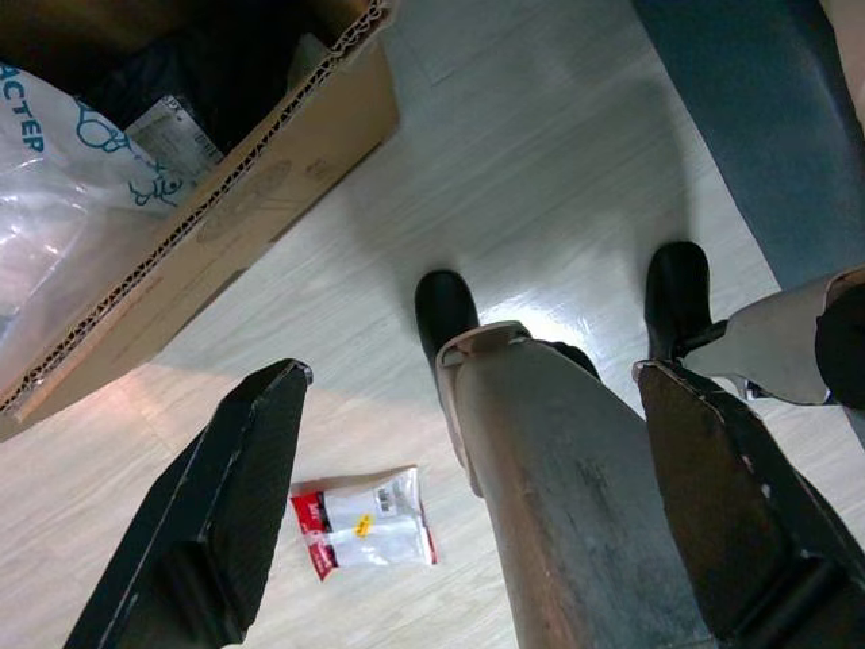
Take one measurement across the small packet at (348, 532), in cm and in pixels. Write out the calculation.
Physical size ≈ 14.8 cm
Edges: (307, 542), (423, 516)
Size in the image = √((423 − 307)² + (542 − 516)²) = 119 px
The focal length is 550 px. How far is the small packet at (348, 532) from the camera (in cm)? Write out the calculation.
Distance from the camera = focal length × physical size ÷ size in the image = 550 × 14.8 ÷ 119 = 68.4 cm
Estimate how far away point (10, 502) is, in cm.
65.6
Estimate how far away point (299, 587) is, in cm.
71.2
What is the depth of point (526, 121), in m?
0.600
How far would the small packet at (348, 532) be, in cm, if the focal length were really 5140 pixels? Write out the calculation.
Distance from the camera = focal length × physical size ÷ size in the image = 5140 × 14.8 ÷ 119 = 639.3 cm
